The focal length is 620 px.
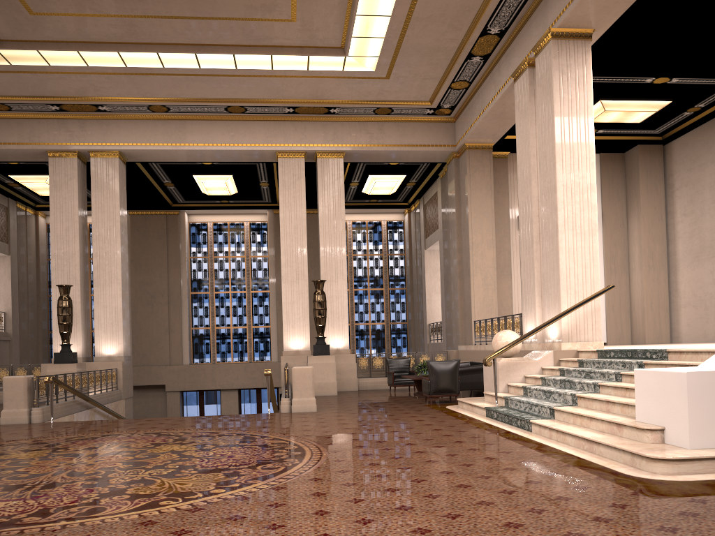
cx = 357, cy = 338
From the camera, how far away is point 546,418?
7.71 metres

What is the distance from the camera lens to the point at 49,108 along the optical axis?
15115 millimetres

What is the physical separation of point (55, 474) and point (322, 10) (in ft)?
31.4

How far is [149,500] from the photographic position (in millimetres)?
4696

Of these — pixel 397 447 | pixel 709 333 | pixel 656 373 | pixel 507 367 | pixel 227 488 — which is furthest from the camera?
pixel 709 333

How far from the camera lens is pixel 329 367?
577 inches

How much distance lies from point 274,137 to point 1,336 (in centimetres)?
1110

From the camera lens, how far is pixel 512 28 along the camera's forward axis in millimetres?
11976

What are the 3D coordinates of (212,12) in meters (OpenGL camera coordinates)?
(-2.70, 6.07, -11.44)

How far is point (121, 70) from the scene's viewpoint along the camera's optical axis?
527 inches

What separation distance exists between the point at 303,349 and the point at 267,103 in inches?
245

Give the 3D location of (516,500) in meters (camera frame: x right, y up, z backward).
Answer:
(1.12, -1.14, -4.33)

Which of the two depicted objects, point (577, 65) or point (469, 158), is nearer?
point (577, 65)

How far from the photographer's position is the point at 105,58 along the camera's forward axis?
1286 centimetres

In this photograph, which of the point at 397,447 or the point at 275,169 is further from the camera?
the point at 275,169

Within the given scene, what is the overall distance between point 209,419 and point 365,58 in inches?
329

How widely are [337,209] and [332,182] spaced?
29.0 inches

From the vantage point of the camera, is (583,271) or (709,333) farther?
(709,333)

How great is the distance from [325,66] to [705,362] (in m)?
10.5

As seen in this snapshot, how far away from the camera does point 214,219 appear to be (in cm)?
2322

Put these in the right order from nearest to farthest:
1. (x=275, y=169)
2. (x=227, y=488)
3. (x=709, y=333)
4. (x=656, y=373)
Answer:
(x=227, y=488) → (x=656, y=373) → (x=709, y=333) → (x=275, y=169)

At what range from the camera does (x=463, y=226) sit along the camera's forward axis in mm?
16536

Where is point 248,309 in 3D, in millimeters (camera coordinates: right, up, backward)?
(-4141, 1102, -23312)
